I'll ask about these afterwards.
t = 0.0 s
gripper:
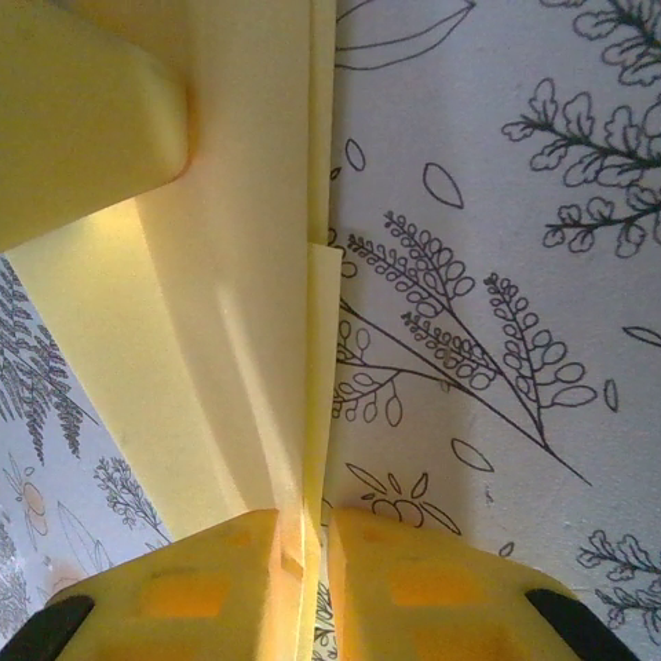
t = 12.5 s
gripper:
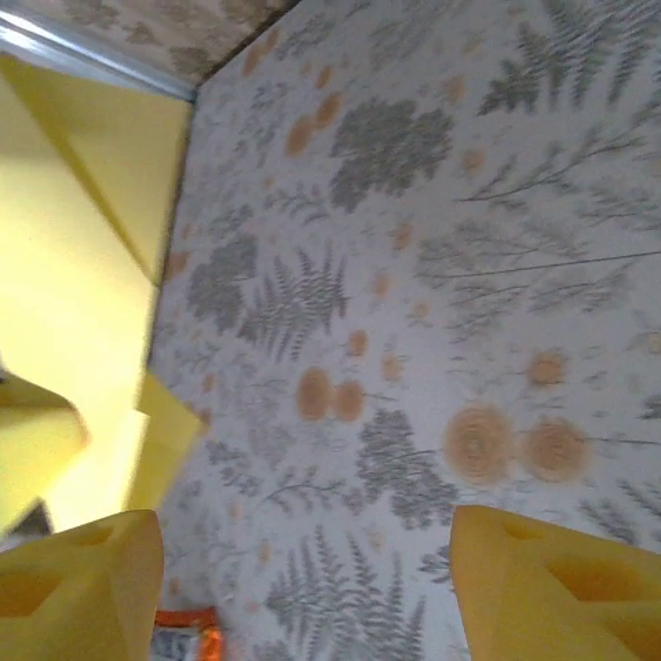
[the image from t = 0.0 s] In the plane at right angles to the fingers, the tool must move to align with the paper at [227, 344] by 13 mm to the left and 31 mm up.
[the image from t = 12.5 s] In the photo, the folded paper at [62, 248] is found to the left of the gripper.
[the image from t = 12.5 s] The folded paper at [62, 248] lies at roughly 160 mm from the camera.
